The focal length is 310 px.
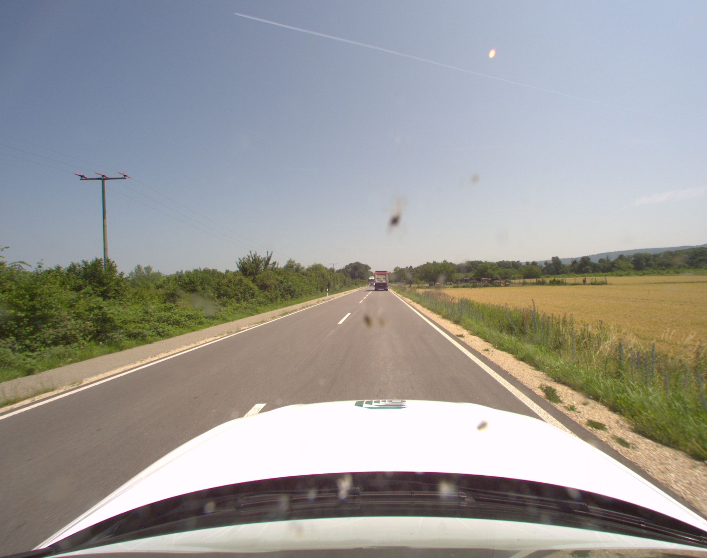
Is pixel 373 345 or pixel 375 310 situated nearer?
pixel 373 345

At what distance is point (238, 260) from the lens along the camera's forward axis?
40.1m

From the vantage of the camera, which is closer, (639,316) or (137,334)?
(137,334)

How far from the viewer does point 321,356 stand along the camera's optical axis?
6.59 m

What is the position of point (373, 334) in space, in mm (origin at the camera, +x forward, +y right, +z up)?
(9215, 620, -1617)

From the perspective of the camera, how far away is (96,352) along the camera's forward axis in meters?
9.88

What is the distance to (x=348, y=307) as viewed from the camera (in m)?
20.4

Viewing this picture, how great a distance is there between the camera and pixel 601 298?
25.6 metres

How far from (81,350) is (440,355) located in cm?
1022

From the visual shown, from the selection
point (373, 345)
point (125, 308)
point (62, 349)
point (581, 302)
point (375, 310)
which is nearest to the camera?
point (373, 345)

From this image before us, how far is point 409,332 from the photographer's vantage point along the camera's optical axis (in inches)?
375

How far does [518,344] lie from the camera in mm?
6902

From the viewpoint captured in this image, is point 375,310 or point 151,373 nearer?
point 151,373

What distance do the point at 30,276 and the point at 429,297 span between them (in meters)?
19.8

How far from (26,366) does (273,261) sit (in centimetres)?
3300

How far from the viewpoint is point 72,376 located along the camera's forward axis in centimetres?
715

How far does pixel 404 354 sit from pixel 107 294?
27.7 meters

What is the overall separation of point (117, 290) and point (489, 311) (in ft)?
93.3

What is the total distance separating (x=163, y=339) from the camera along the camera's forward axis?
12336 mm

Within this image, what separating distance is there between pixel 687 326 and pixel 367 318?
39.4 ft

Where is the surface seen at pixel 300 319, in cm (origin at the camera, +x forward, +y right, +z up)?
(1484, -238, -184)

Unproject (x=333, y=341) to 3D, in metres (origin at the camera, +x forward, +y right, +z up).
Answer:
(8.31, -0.49, -1.62)

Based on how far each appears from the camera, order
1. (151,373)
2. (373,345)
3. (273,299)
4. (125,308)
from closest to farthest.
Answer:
(151,373) → (373,345) → (125,308) → (273,299)
